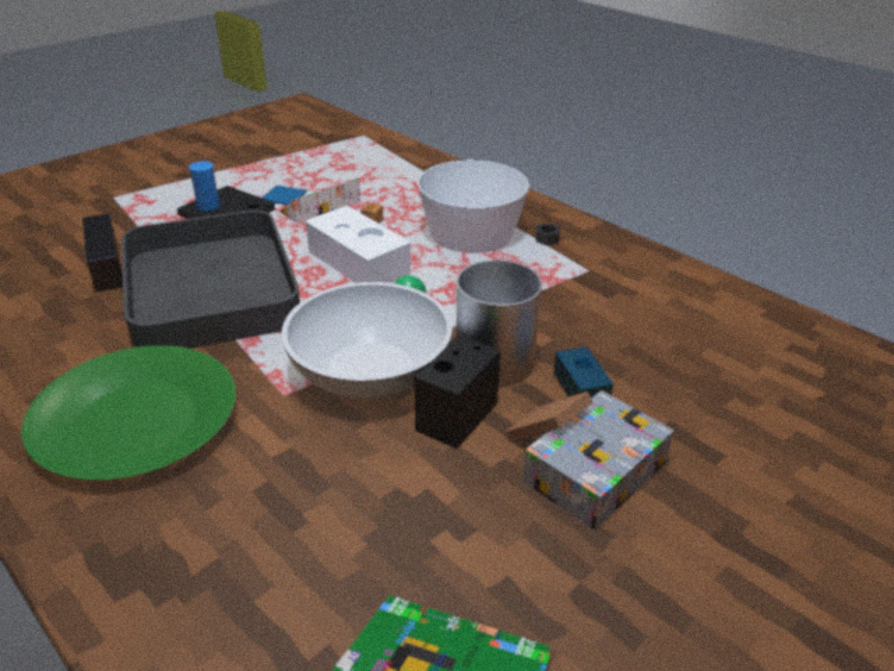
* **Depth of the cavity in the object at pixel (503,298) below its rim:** 4.0 inches
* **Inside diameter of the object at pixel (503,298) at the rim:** 3.3 inches
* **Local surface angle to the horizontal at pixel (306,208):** 90°
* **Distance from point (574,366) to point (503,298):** 4.5 inches
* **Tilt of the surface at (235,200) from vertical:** 90°
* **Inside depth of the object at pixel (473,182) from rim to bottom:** 2.8 inches
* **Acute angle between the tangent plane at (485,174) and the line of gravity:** 11°
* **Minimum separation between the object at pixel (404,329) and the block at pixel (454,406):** 0.3 inches
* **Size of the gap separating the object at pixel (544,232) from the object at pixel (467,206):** 1.1 inches
